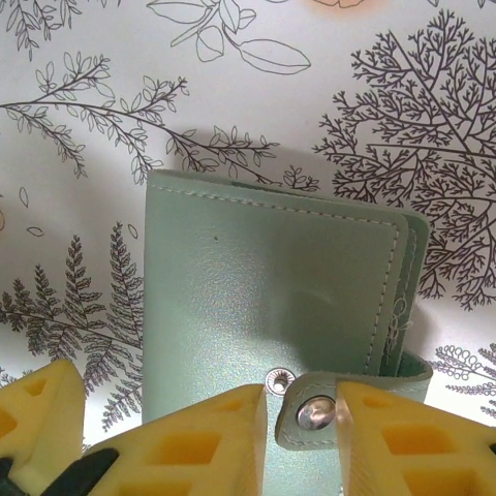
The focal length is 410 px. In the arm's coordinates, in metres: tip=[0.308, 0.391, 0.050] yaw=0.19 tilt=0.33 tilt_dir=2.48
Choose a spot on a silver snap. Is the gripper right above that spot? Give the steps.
Silver snap: pixel (315, 413)
Spot straight below the gripper: (301, 400)
Gap right in the picture ≈ 0.003 m
Gap up in the picture ≈ -0.006 m
Picture right, in the arm's axes = (cos(yaw), sin(yaw)) = (cos(0.19), sin(0.19)) = (0.982, 0.189)
Picture up, in the arm's axes = (-sin(yaw), cos(yaw)) = (-0.189, 0.982)
Move = gap right × picture right + gap up × picture up = 0.003 × (0.982, 0.189) + (-0.006) × (-0.189, 0.982) = (0.004, -0.005) m
New position = tip + move = (0.308, 0.391) + (0.004, -0.005) = (0.312, 0.386) m
Distance to move = √(0.004² + (-0.005)²) = 0.006 m
Lined up (within 0.02 m)? 0.006 < 0.02, so yes
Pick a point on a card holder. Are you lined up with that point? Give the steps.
Card holder: pixel (269, 279)
Spot straight below the gripper: (301, 400)
Gap right in the picture ≈ -0.011 m
Gap up in the picture ≈ 0.024 m
Picture right, in the arm's axes = (cos(yaw), sin(yaw)) = (cos(0.19), sin(0.19)) = (0.982, 0.189)
Picture up, in the arm's axes = (-sin(yaw), cos(yaw)) = (-0.189, 0.982)
Move = gap right × picture right + gap up × picture up = -0.011 × (0.982, 0.189) + 0.024 × (-0.189, 0.982) = (-0.015, 0.021) m
New position = tip + move = (0.308, 0.391) + (-0.015, 0.021) = (0.293, 0.412) m
Distance to move = √((-0.015)² + 0.021²) = 0.026 m
Lined up (within 0.02 m)? 0.026 ≥ 0.02, so no
